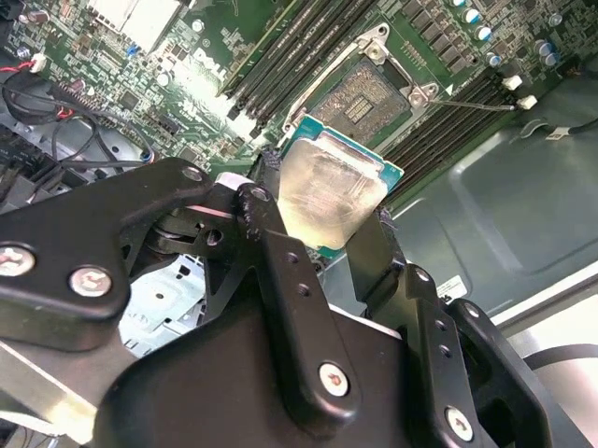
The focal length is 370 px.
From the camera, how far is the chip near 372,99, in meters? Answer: 0.270
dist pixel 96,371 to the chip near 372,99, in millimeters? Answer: 256
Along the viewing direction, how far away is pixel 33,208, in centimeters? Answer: 6.7
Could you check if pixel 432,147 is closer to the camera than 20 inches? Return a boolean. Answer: True
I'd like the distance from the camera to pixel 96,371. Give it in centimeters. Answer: 5.7
